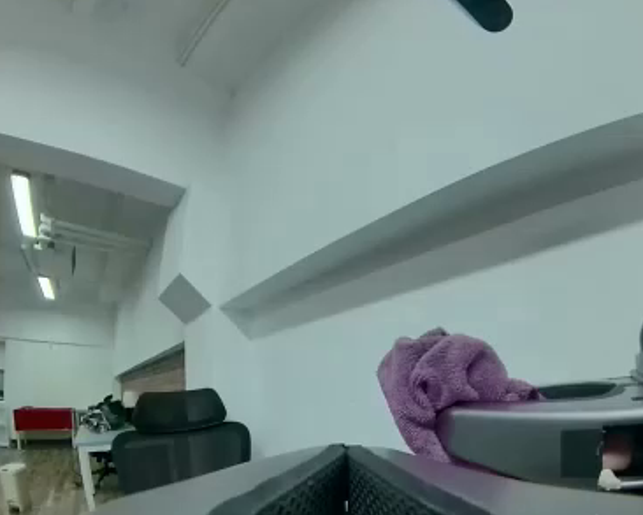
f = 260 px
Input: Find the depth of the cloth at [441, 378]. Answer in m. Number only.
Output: 0.106
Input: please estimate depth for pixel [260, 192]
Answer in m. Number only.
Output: 1.119
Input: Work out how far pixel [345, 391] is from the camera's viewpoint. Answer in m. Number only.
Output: 0.753
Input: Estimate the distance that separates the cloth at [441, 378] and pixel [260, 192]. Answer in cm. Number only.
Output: 110.8
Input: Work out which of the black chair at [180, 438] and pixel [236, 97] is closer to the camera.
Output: black chair at [180, 438]
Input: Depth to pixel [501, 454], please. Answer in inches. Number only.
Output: 3.0
